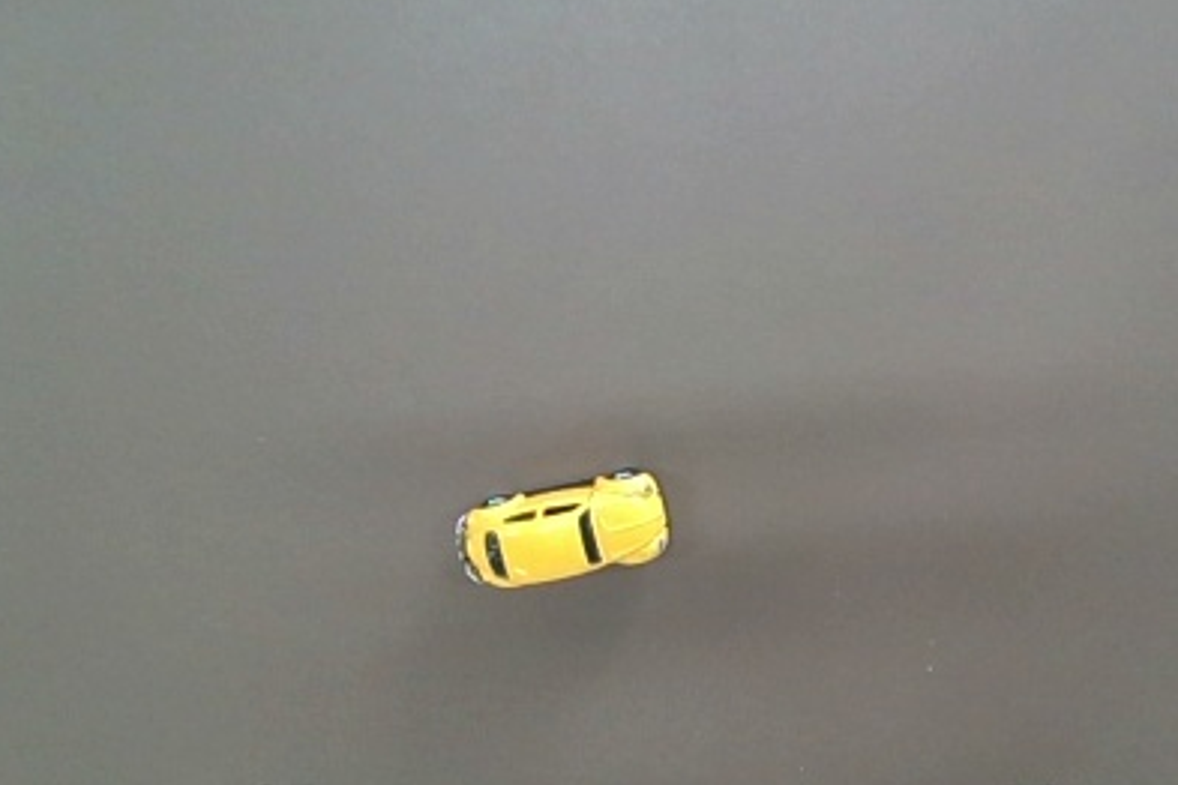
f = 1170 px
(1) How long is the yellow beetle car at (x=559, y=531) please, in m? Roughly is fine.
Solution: 0.11m.
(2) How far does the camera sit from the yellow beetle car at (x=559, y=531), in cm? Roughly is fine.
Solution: 60cm.
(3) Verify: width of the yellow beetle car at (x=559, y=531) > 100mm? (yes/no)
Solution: No.
